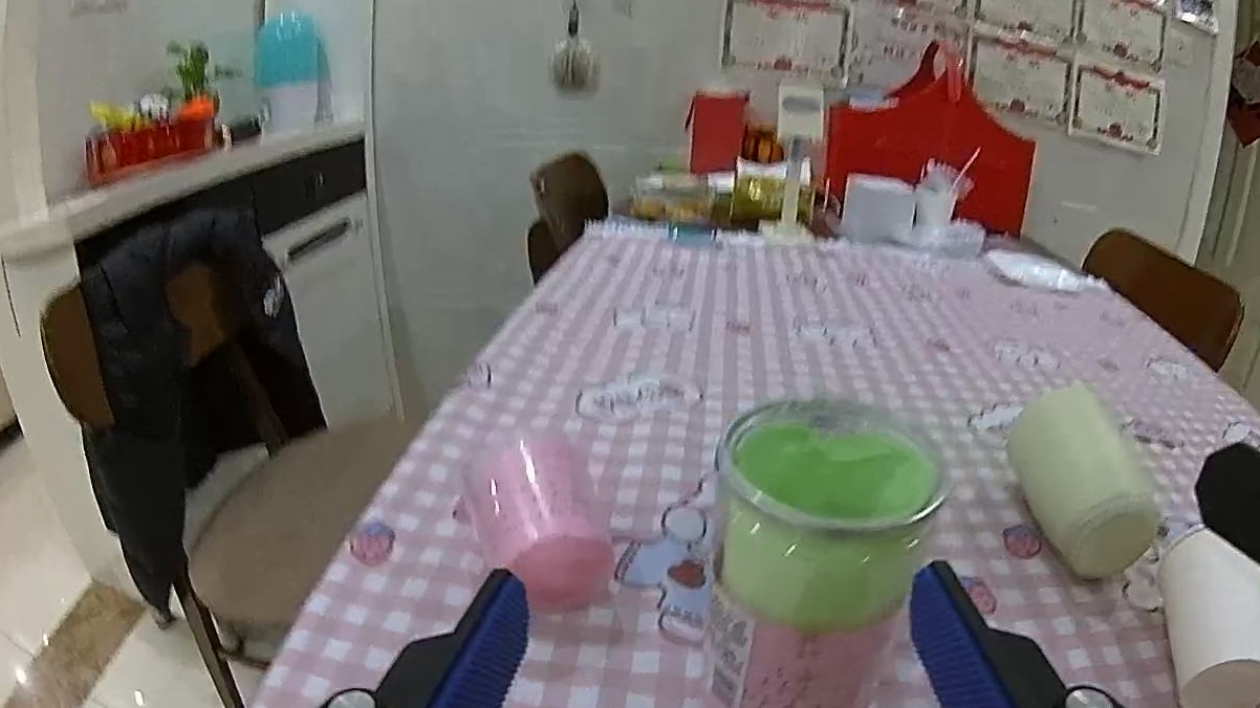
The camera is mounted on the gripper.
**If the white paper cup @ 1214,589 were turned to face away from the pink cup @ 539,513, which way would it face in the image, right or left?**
right

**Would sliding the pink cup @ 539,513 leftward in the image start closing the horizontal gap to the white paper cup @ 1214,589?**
no

